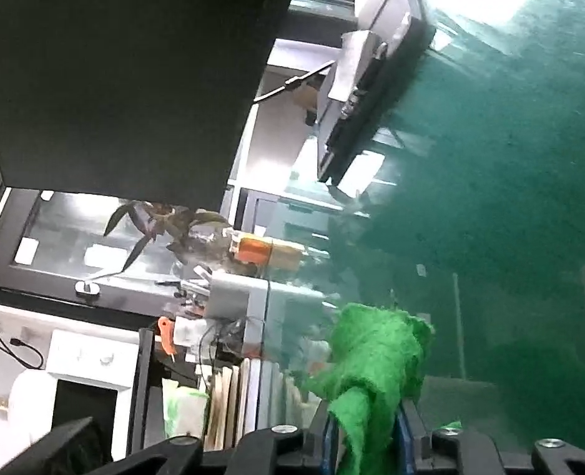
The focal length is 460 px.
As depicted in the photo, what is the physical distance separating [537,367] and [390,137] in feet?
0.778

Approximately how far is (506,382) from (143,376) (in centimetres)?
104.0

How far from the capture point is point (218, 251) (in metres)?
0.849

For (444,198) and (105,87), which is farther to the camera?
(105,87)

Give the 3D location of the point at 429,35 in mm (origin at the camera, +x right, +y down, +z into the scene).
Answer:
(98, -158, 323)

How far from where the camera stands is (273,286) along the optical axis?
694 millimetres

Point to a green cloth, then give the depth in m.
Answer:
(378, 379), 0.132 m

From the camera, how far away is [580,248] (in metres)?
0.142

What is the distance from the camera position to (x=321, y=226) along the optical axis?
1.609 ft

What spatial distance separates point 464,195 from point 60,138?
46.9 centimetres

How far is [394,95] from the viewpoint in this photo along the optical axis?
365 millimetres

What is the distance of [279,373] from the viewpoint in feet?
1.790

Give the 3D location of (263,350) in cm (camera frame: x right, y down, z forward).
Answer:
(-4.5, 16.4, 66.8)

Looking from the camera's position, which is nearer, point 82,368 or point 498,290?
point 498,290

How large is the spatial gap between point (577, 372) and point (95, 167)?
559 millimetres

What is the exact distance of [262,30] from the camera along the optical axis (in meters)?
0.392

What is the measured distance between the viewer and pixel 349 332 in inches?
6.52

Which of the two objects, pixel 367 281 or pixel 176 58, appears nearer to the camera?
pixel 367 281
